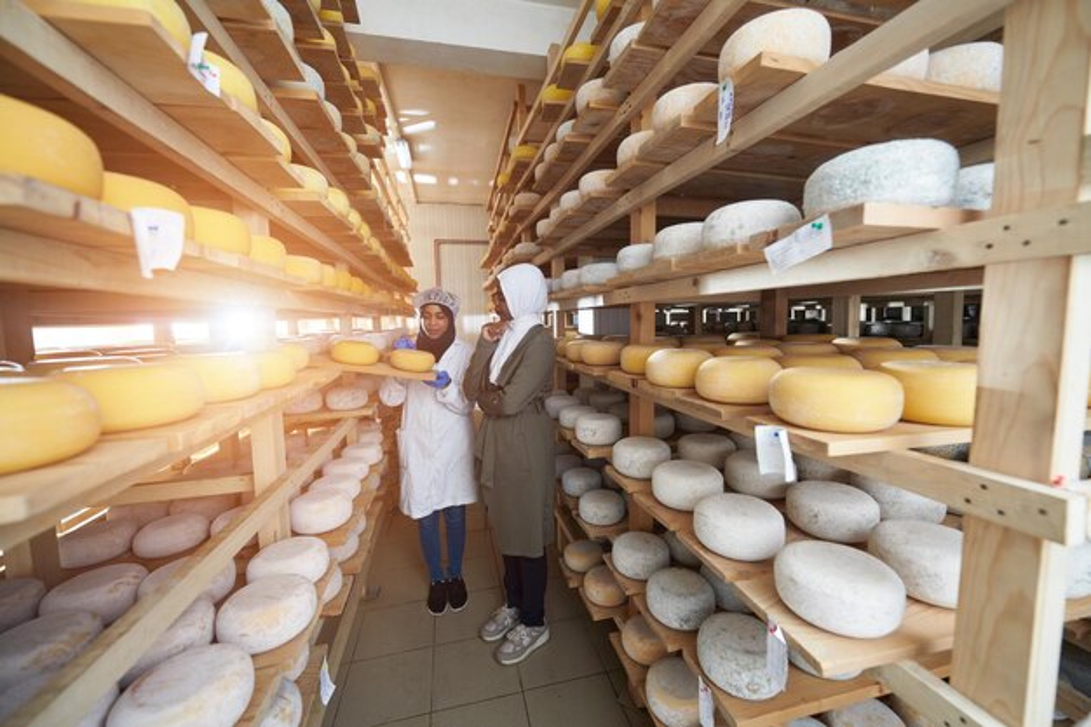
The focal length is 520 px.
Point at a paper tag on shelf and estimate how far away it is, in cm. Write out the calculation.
Pixel: (157, 237)
Edge pixels: (155, 208), (159, 269)
Apparent size = √((159 - 155)² + (269 - 208)²) = 61 px
True size ≈ 9.6 cm
Distance = focal length · true size / apparent size = 520 · 9.6 / 61 = 81.8 cm
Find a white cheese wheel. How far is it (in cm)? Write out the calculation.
Pixel: (884, 176)
Edge pixels: (804, 190), (957, 164)
Apparent size = √((957 - 804)² + (190 - 164)²) = 155 px
True size ≈ 28.6 cm
Distance = focal length · true size / apparent size = 520 · 28.6 / 155 = 95.9 cm
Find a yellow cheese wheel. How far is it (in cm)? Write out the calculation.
Pixel: (140, 393)
Edge pixels: (54, 375), (203, 400)
Apparent size = √((203 - 54)² + (400 - 375)²) = 151 px
True size ≈ 25.3 cm
Distance = focal length · true size / apparent size = 520 · 25.3 / 151 = 87.1 cm
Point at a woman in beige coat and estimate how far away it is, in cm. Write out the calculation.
Pixel: (518, 454)
Edge pixels: (515, 269), (518, 659)
Apparent size = √((518 - 515)² + (659 - 269)²) = 390 px
True size ≈ 164.2 cm
Distance = focal length · true size / apparent size = 520 · 164.2 / 390 = 218.9 cm
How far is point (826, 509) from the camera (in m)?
1.373
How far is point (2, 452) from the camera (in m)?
0.648
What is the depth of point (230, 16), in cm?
148.9
